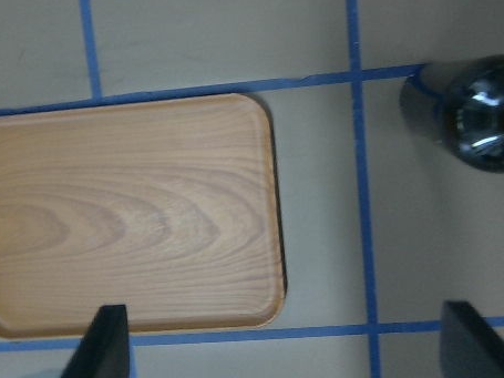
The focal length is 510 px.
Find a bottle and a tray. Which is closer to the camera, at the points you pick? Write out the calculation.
Bottle: pixel (500, 112), depth ≈ 29.0 cm
Tray: pixel (141, 206), depth ≈ 49.3 cm
Depths: 29.0 < 49.3
Closer to the camera: bottle
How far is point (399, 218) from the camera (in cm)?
47.4
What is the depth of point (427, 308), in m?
0.482
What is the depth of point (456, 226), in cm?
47.0
